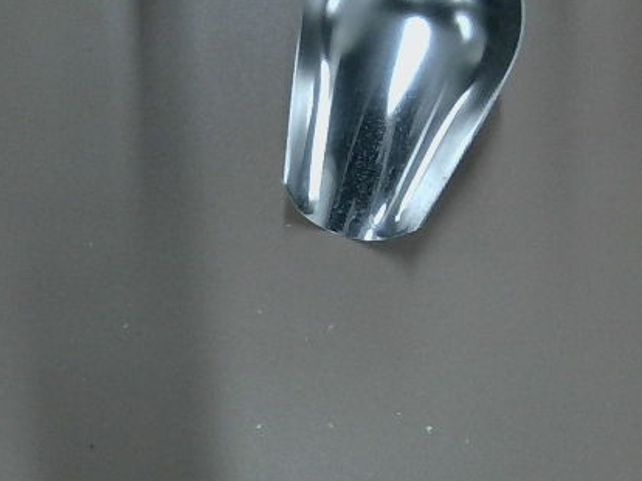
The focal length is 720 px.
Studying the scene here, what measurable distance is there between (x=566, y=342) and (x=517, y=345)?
2.4cm

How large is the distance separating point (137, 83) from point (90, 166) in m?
0.047

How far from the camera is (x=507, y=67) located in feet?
1.077

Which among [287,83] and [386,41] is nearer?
[386,41]

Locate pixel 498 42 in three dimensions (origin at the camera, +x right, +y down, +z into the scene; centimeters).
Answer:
(7.9, -8.8, 32.9)

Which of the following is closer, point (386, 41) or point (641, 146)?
point (386, 41)

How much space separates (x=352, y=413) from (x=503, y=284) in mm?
98

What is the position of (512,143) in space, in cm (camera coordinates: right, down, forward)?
(9.4, -4.7, 36.1)

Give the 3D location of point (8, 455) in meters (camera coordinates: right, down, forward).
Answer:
(-0.154, 0.106, 0.343)

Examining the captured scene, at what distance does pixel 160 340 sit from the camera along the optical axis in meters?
0.349

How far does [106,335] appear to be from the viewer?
0.348 m

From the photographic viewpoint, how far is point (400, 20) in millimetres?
335

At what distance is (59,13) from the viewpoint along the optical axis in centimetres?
35.5

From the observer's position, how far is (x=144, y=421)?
347 mm

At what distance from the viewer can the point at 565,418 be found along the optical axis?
1.167ft

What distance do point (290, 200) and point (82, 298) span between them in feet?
0.373

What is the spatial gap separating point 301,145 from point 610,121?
0.154 m

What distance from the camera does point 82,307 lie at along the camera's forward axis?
13.70 inches

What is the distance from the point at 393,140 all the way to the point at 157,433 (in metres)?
0.182

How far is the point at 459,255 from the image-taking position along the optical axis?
35.8cm
